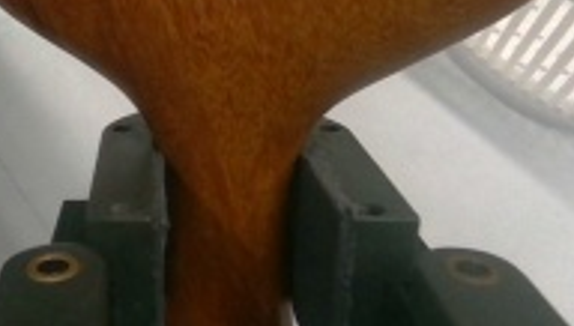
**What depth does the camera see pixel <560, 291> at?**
23.4 cm

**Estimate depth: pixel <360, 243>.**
7.4 cm

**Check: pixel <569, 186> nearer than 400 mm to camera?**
yes

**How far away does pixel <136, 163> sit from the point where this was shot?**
8.3 cm

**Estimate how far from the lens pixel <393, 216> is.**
7.4 cm

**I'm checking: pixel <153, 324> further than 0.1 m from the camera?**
no

